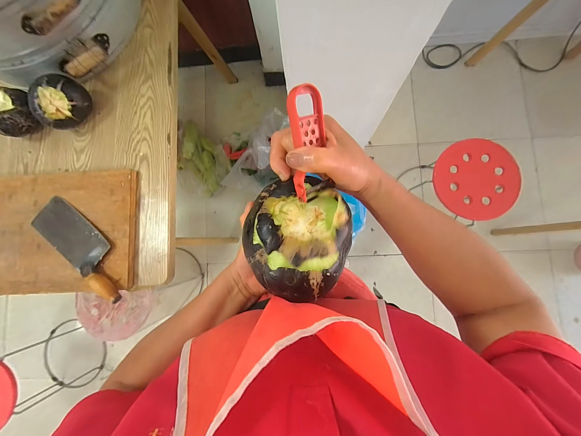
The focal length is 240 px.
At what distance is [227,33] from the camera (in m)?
1.306

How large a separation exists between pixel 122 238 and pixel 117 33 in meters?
0.594

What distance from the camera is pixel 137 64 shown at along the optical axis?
28.54 inches

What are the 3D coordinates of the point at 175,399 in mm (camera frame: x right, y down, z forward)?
(-89, 140, 188)

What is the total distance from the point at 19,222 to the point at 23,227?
0.016 meters

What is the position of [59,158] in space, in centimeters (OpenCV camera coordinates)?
(-66.1, -17.0, 70.0)

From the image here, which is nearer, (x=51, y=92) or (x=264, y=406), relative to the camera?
(x=264, y=406)

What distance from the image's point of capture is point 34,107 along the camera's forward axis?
622 mm

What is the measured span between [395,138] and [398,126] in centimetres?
7.0

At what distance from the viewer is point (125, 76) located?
72.4cm

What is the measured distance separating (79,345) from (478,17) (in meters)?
2.683

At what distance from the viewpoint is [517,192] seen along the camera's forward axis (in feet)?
2.873

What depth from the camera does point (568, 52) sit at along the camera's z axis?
1.358 meters

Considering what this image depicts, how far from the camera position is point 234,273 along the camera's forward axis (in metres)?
0.332

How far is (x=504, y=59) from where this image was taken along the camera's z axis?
54.83 inches

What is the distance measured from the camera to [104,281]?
60.4 cm

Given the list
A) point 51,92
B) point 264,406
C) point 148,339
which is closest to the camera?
point 264,406

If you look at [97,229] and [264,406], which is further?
[97,229]

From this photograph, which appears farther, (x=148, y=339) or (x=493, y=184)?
(x=493, y=184)

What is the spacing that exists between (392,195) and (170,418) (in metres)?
0.276

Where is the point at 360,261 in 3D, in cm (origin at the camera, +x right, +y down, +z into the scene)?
(37.3, 23.2, 129.9)

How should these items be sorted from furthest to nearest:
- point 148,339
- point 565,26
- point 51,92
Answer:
point 565,26 → point 51,92 → point 148,339

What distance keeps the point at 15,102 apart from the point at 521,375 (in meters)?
1.102
